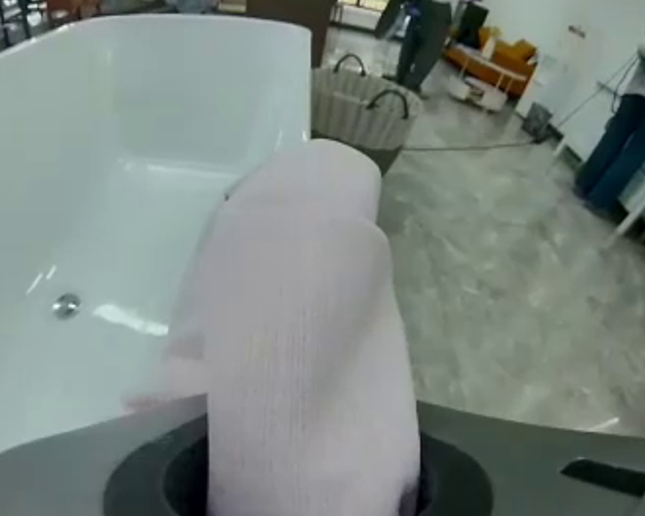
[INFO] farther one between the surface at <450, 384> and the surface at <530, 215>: surface at <530, 215>
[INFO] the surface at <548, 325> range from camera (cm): 96.1
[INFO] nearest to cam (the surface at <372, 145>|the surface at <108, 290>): surface at <108, 290>
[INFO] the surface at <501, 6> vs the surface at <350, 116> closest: surface at <350, 116>
